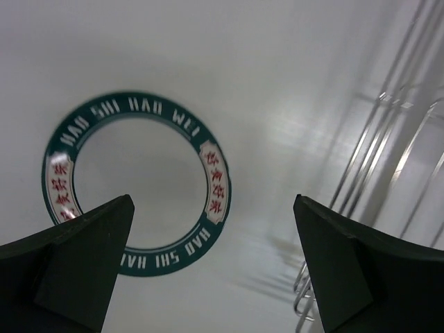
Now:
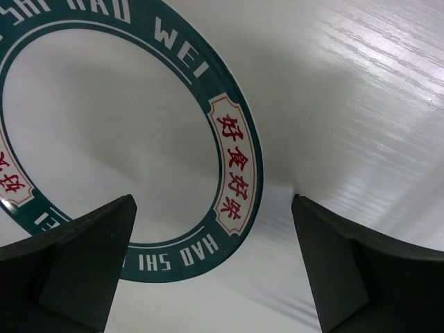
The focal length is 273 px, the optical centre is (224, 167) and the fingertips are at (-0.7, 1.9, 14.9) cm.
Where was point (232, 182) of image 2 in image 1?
[214, 189]
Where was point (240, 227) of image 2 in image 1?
[221, 216]
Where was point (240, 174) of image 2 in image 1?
[219, 183]
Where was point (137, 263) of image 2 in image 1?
[155, 262]
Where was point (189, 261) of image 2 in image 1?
[191, 251]
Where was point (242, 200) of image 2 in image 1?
[221, 198]
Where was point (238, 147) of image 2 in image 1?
[216, 168]
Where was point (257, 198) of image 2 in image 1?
[229, 194]
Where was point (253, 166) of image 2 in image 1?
[225, 176]
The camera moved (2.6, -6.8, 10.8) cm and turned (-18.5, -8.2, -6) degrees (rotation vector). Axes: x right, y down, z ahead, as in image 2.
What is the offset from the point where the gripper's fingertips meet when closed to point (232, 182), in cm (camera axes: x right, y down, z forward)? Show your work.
Same point in image 1: (214, 189)
Lens distortion: small
Corrected for the turn = (214, 189) rotated by (18.5, 8.2, 6) degrees = (256, 100)
Disparity in y = 100 - 182 = -82 px
Pixels from centre = 100 - 167 = -67 px
Depth = (focal length × move down - pixels from centre × move ahead) / disparity = (273 × (-6.8) - (-67) × 10.8) / (-82) = (-1856.4 - (-723.6)) / (-82) = -1132.8 / (-82) = 13.8 cm
Right of the camera = (x - centre x) × depth / focal length = (232 - 224) × 13.8 / 273 = 0.4 cm
Down from the camera = (y - centre y) × depth / focal length = (182 - 167) × 13.8 / 273 = 0.8 cm
From the fingertips = (right, down, depth) - fingertips = (0.4, 0.8, 13.8) - (-0.7, 1.9, 14.9) = (1.1, -1.1, -1.1) cm
Between the fingers? maybe
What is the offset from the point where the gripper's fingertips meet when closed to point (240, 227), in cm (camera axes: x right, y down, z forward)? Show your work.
Same point in image 1: (221, 216)
Lens distortion: small
Corrected for the turn = (221, 216) rotated by (18.5, 8.2, 6) degrees = (260, 129)
Disparity in y = 129 - 227 = -98 px
Pixels from centre = 129 - 167 = -38 px
Depth = (focal length × move down - pixels from centre × move ahead) / disparity = (273 × (-6.8) - (-38) × 10.8) / (-98) = (-1856.4 - (-410.4)) / (-98) = -1446 / (-98) = 14.8 cm
Right of the camera = (x - centre x) × depth / focal length = (240 - 224) × 14.8 / 273 = 0.9 cm
Down from the camera = (y - centre y) × depth / focal length = (227 - 167) × 14.8 / 273 = 3.3 cm
From the fingertips = (right, down, depth) - fingertips = (0.9, 3.3, 14.8) - (-0.7, 1.9, 14.9) = (1.6, 1.4, -0.1) cm
Between the fingers? yes
